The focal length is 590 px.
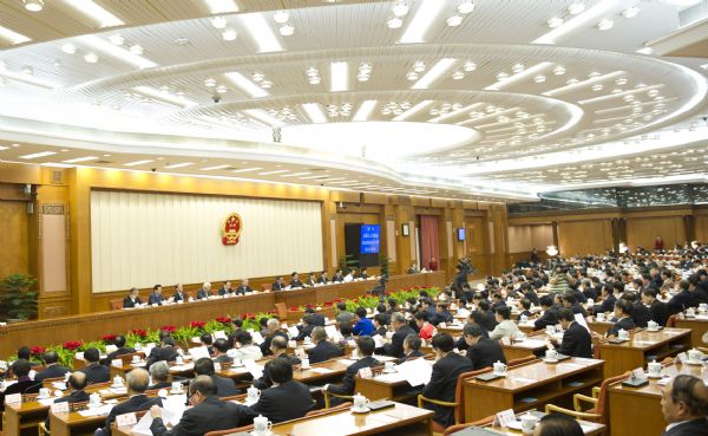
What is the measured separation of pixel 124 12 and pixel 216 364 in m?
3.98

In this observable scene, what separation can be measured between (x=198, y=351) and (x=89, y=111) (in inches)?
227

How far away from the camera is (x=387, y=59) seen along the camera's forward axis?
320 inches

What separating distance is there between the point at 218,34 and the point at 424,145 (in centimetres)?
1202

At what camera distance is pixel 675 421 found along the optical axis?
10.1 feet

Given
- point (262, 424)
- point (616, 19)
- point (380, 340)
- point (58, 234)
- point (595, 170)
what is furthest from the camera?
point (595, 170)

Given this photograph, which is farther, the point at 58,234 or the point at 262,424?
the point at 58,234

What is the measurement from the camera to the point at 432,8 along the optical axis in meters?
6.47

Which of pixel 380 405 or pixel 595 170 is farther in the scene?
pixel 595 170

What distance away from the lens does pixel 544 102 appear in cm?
1145

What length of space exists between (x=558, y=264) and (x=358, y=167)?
36.9 feet

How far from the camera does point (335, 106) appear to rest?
11227 millimetres

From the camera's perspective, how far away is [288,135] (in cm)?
1588

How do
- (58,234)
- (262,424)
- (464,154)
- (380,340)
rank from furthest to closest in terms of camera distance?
(464,154)
(58,234)
(380,340)
(262,424)

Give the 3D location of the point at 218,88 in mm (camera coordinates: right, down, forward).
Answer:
(-2164, -2079, 9391)

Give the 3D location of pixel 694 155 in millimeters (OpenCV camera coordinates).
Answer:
(11730, -2155, 20203)

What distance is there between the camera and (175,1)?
205 inches

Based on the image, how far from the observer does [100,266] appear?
574 inches

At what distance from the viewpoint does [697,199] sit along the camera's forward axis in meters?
32.5

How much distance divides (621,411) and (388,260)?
64.7 ft

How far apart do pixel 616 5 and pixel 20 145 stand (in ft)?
32.5

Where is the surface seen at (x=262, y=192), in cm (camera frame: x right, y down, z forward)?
(-300, -85, 1920)
